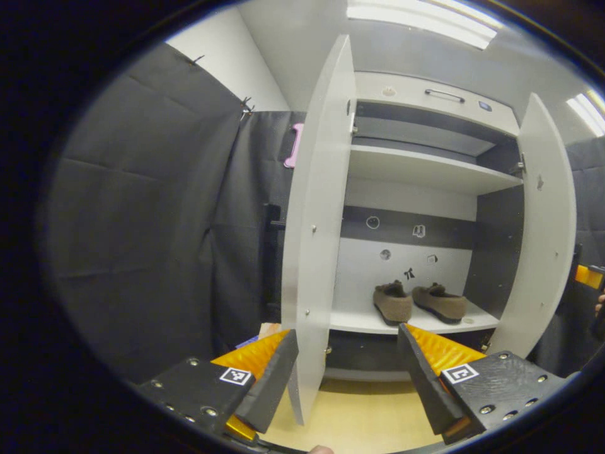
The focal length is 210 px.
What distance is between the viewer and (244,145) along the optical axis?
3.940 feet

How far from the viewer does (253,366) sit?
8.8 centimetres

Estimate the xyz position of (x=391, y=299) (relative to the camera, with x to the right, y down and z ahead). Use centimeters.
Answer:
(21.3, 20.8, 43.6)

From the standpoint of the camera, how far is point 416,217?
0.630m

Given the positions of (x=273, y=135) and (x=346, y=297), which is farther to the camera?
(x=273, y=135)

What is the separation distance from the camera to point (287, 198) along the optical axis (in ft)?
3.784

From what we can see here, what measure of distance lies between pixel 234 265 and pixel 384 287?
864 mm

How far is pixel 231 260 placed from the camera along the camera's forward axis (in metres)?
1.113

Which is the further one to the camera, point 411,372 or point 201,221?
point 201,221

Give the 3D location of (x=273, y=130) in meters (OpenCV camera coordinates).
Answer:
(-0.225, -0.725, 1.209)

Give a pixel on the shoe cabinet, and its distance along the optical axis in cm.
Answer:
(436, 170), 41.7 cm

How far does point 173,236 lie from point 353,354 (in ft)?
3.120

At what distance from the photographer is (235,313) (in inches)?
42.81

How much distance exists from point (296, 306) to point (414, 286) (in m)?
0.649

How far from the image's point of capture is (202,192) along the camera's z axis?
101.9 cm

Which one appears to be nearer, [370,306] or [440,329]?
[440,329]

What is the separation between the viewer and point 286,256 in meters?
0.158

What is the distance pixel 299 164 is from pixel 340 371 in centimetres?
62.0
